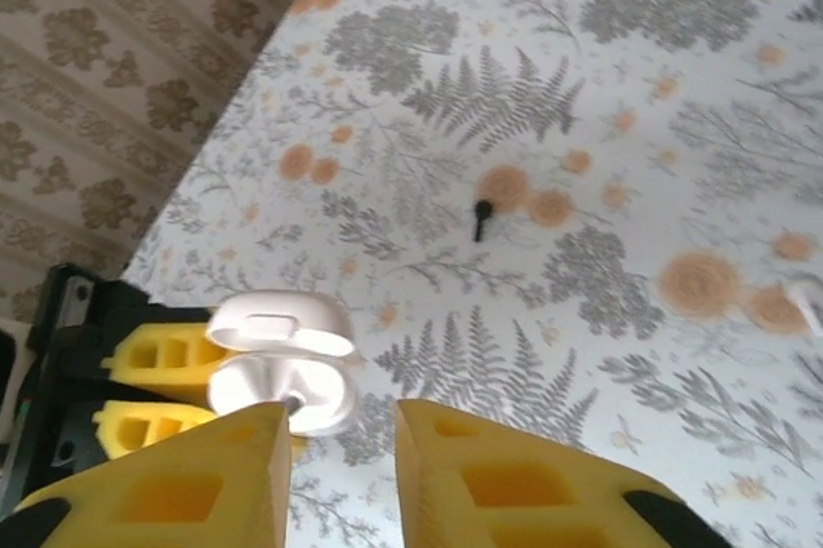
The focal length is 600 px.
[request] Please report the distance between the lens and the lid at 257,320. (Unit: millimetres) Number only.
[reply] 176
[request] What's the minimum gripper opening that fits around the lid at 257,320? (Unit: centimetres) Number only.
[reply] 1.8
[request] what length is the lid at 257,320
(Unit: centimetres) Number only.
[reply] 4.3
